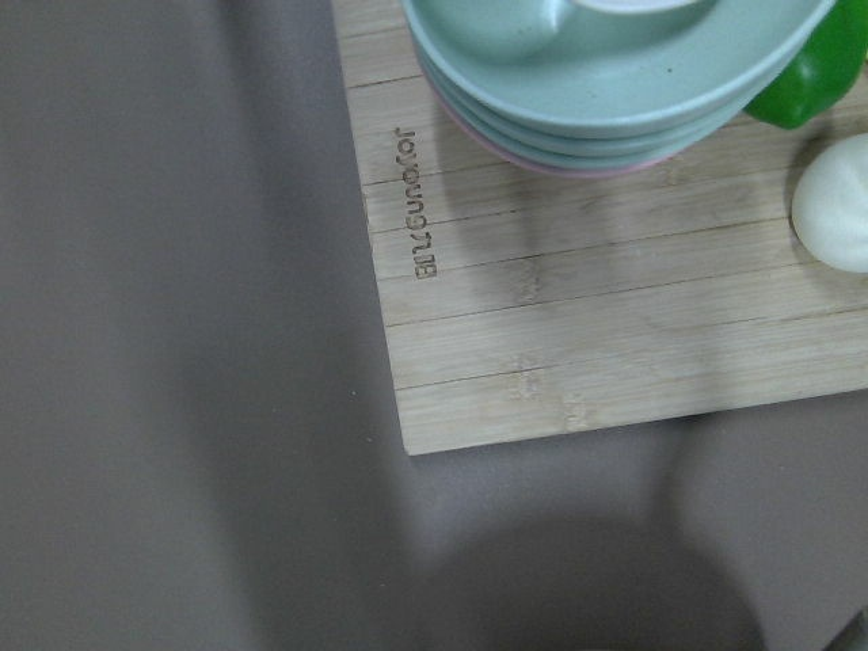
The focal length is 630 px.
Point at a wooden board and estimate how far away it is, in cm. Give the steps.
Location: (658, 292)
Opposite edges: (369, 228), (802, 167)
Span in the image = sqrt((802 - 369)^2 + (228 - 167)^2) = 437 px
True span: about 20.3 cm
Depth = focal length * true span / span in the image = 630 * 20.3 / 437 = 29.3 cm
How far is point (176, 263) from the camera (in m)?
0.317
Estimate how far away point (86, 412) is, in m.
0.325
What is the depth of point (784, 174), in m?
0.290
